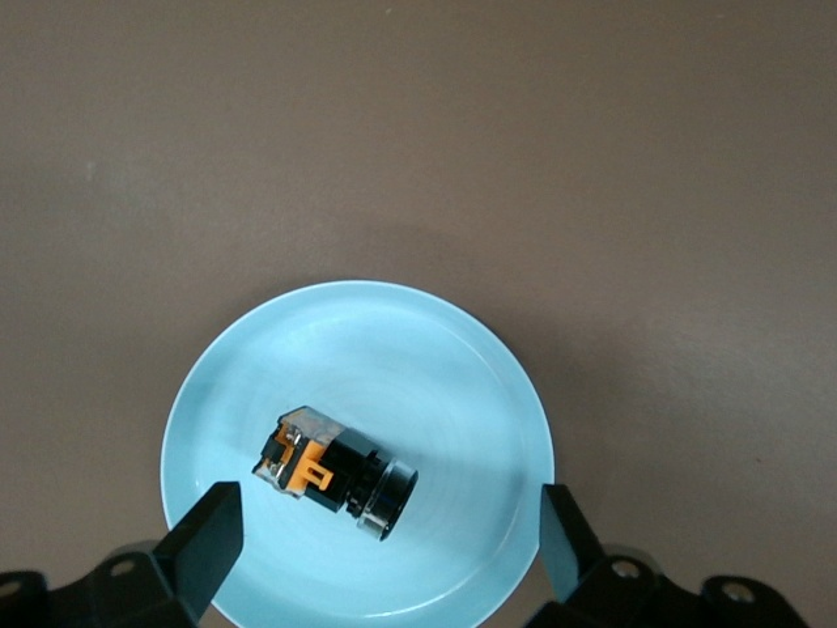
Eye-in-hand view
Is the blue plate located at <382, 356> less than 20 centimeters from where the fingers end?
yes

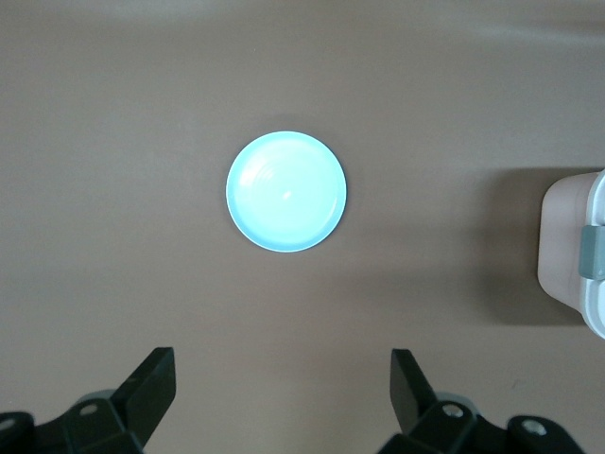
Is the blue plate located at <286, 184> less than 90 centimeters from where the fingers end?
yes

